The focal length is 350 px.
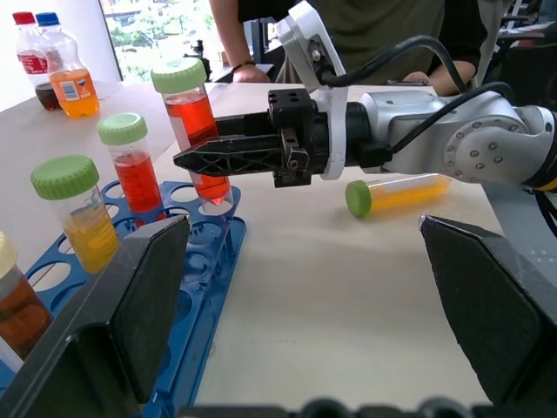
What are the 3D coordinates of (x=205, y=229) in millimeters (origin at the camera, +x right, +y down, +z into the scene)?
(-60, 14, 280)

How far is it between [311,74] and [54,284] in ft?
0.84

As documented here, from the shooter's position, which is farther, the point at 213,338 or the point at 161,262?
the point at 213,338

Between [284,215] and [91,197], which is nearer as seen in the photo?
[91,197]

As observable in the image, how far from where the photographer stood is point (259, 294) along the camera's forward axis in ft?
0.91

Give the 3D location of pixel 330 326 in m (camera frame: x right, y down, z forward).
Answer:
(0.036, 0.083, 0.249)

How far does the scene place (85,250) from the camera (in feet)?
0.74

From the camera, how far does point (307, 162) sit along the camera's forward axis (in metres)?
0.23

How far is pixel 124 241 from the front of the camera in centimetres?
7.5

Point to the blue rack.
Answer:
(196, 288)

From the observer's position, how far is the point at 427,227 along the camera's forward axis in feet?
0.32

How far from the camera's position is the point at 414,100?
0.25m

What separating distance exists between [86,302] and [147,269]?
0.50 inches

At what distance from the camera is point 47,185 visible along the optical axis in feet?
0.64

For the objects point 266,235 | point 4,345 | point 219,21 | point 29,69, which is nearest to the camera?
point 4,345

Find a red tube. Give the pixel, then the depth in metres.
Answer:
[194, 122], 0.242 metres

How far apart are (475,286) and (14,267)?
190 mm

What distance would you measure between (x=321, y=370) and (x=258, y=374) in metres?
0.04

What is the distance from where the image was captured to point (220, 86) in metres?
0.78
